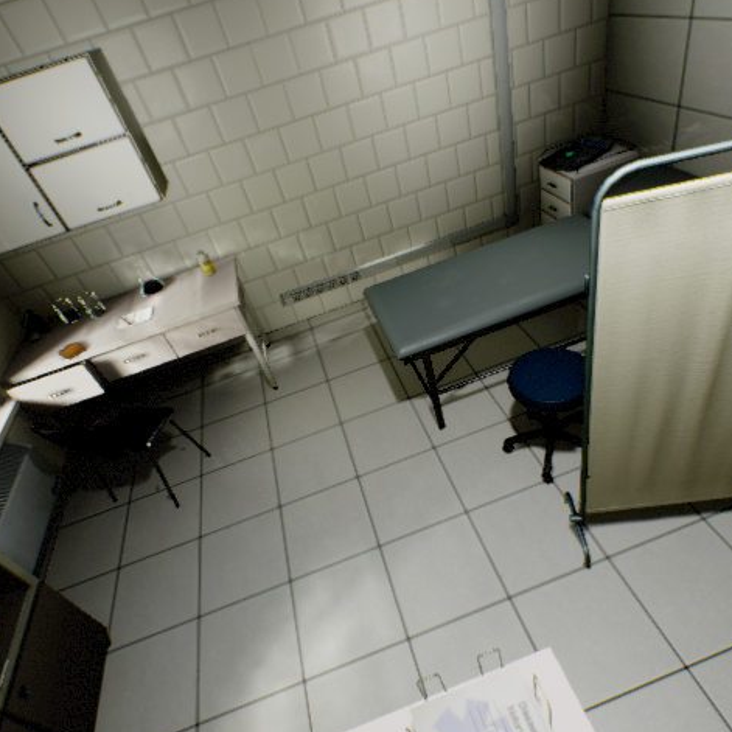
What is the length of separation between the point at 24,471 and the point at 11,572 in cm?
113

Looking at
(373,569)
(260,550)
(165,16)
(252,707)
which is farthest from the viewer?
(165,16)

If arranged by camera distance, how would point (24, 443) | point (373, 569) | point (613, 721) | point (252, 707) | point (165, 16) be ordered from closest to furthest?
point (613, 721) < point (252, 707) < point (373, 569) < point (165, 16) < point (24, 443)

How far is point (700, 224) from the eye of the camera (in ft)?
4.56

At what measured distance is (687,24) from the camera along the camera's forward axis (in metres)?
2.97

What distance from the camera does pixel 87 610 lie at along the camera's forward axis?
2802 millimetres

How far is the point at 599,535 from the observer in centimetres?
237

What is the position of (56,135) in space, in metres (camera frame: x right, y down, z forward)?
(-1.72, -1.28, 2.86)

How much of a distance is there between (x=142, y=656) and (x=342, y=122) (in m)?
3.49

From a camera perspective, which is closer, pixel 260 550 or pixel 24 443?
pixel 260 550

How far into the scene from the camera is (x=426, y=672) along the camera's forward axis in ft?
6.93

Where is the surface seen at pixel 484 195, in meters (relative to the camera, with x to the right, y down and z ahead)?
(0.99, -1.41, 4.12)

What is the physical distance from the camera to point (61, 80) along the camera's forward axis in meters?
2.73

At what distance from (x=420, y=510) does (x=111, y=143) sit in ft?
8.98

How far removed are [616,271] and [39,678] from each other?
8.76ft

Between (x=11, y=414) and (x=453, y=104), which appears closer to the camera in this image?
(x=11, y=414)

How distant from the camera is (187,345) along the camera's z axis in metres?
3.47

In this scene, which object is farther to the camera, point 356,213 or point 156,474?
point 356,213

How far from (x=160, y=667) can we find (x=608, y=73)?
15.9ft

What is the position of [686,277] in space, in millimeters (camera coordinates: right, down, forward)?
(981, -270, 1494)

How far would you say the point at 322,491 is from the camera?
3011mm

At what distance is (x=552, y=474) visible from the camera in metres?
2.69

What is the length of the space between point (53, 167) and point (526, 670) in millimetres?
3377
